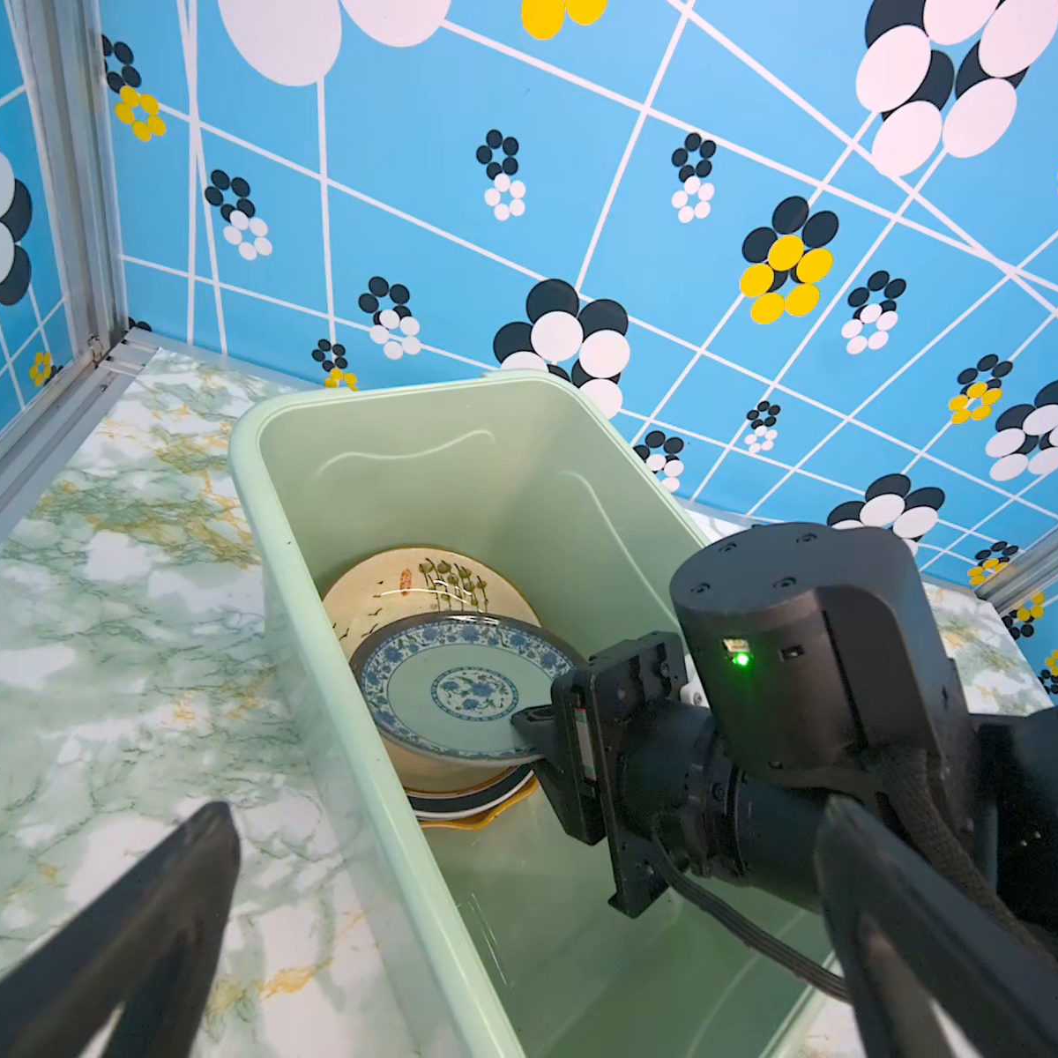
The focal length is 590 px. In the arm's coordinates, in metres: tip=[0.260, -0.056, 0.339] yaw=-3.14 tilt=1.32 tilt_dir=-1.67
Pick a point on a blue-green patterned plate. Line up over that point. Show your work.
Blue-green patterned plate: at (449, 670)
Going straight down, the gripper lands: below the image
Error right in the image ≈ 0.045 m
Error up in the image ≈ 0.179 m
Image right, in the arm's axes = (cos(yaw), sin(yaw)) = (cos(-3.14), sin(-3.14)) = (-1.000, -0.002)
Image up, in the arm's axes = (-sin(yaw), cos(yaw)) = (0.002, -1.000)
Move = error right · image right + error up · image up = 0.045 · (-1.000, -0.002) + 0.179 · (0.002, -1.000) = (-0.045, -0.179) m
New position = tip + move = (0.260, -0.056) + (-0.045, -0.179) = (0.215, -0.235) m
Length of the move = √((-0.045)² + (-0.179)²) = 0.185 m
Lined up before the move (within 0.02 m)? 0.185 ≥ 0.02, so no
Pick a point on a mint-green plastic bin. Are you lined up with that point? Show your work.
Mint-green plastic bin: at (490, 468)
Going straight down, the gripper lands: below the image
Error right in the image ≈ 0.053 m
Error up in the image ≈ 0.326 m
Image right, in the arm's axes = (cos(yaw), sin(yaw)) = (cos(-3.14), sin(-3.14)) = (-1.000, -0.002)
Image up, in the arm's axes = (-sin(yaw), cos(yaw)) = (0.002, -1.000)
Move = error right · image right + error up · image up = 0.053 · (-1.000, -0.002) + 0.326 · (0.002, -1.000) = (-0.052, -0.326) m
New position = tip + move = (0.260, -0.056) + (-0.052, -0.326) = (0.208, -0.382) m
Length of the move = √((-0.052)² + (-0.326)²) = 0.330 m
Lined up (within 0.02 m)? 0.330 ≥ 0.02, so no
